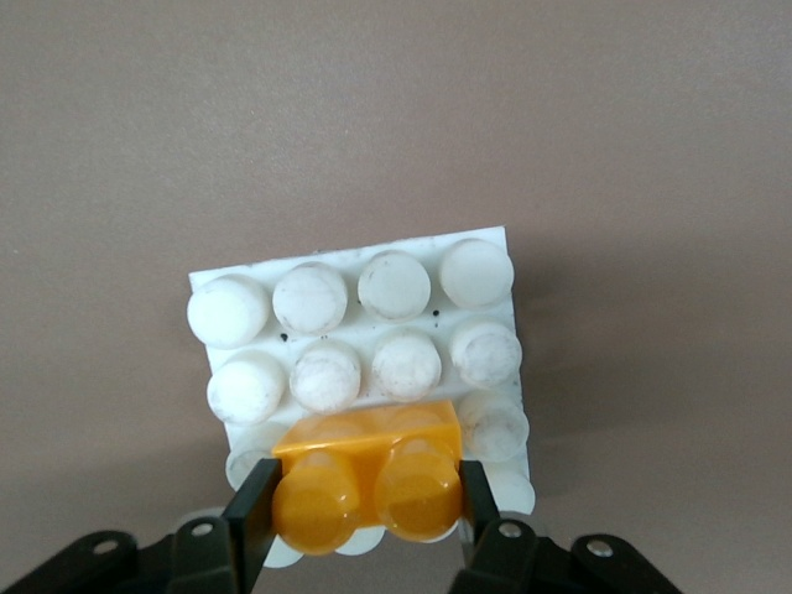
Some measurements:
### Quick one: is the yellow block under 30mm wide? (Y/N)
N

